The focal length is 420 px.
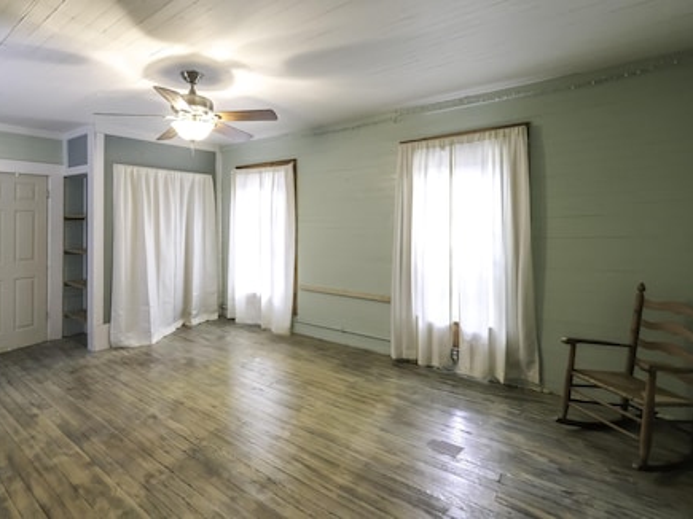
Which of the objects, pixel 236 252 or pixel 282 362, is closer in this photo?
pixel 282 362

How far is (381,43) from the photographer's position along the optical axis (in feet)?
8.77

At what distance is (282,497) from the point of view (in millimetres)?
2116

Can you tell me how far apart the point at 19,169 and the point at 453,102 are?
15.0 ft

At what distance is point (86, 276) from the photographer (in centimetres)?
449

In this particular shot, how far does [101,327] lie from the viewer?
14.1 feet

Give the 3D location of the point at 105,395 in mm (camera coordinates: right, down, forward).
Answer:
(-1970, 1116, 3153)

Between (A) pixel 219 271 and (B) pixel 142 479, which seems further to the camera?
(A) pixel 219 271

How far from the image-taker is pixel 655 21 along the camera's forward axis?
2.65 m

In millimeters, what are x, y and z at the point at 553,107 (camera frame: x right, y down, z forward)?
(1585, -1191, 3522)

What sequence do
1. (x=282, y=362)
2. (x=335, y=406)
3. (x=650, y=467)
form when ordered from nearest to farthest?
(x=650, y=467)
(x=335, y=406)
(x=282, y=362)

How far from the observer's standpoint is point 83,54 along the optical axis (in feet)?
8.23

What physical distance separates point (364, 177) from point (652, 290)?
2559 millimetres

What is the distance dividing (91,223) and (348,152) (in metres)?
2.92

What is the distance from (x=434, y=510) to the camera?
2.12m

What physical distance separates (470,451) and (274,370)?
1.90 metres

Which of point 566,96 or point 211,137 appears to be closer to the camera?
point 566,96

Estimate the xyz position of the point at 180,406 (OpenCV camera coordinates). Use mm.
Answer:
(-1280, 1134, 3044)

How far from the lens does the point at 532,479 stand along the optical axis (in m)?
2.44

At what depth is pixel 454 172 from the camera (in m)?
3.86

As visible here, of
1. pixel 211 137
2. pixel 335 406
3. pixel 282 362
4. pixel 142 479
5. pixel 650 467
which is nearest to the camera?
pixel 142 479

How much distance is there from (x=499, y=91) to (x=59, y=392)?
444cm

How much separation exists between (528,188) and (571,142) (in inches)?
17.3
